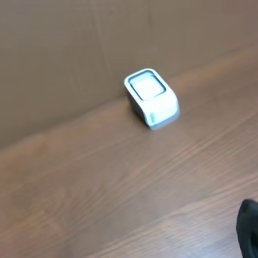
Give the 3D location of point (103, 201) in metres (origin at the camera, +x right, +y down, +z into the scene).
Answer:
(-0.051, 0.142, 0.453)

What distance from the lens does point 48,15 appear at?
1.647 feet

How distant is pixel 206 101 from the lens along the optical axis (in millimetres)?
616

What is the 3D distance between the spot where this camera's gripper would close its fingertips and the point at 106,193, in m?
0.384

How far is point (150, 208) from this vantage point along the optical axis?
0.427m

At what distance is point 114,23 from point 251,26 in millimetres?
444

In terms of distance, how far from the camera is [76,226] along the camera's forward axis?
42.3 cm

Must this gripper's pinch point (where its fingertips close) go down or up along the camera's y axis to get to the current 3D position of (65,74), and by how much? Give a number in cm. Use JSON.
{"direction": "up", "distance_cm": 17.5}

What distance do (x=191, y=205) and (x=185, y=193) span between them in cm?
2.4

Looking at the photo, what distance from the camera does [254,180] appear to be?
436 millimetres

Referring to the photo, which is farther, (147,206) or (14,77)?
(14,77)

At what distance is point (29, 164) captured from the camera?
558 millimetres

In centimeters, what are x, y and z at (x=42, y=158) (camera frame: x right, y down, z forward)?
(-21.6, 7.4, 56.6)

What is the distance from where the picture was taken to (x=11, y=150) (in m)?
0.608

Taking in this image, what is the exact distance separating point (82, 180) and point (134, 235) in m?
0.163

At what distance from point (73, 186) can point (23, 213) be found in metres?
0.115

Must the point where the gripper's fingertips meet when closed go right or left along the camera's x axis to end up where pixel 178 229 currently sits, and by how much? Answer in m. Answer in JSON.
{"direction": "right", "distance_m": 0.091}

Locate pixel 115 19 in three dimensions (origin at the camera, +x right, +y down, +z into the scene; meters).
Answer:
(-0.033, -0.267, 0.563)

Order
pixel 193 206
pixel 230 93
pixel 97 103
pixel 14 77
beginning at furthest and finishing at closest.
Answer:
pixel 97 103, pixel 230 93, pixel 14 77, pixel 193 206

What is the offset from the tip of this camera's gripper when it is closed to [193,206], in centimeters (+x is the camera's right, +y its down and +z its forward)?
(12.1, 10.3, 32.3)

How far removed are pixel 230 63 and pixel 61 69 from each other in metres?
0.499

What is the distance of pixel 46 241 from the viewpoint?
1.351 feet

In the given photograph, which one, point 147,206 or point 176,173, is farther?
point 176,173

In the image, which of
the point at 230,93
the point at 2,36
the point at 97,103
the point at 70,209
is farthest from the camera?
the point at 97,103

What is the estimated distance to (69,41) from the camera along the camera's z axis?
1.808ft

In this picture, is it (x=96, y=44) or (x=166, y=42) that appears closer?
(x=96, y=44)

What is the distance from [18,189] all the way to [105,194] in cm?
20.7
